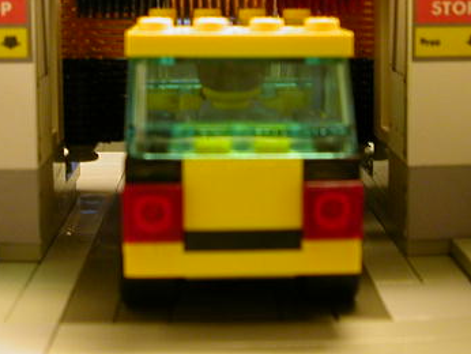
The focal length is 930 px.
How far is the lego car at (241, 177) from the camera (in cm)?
15.9
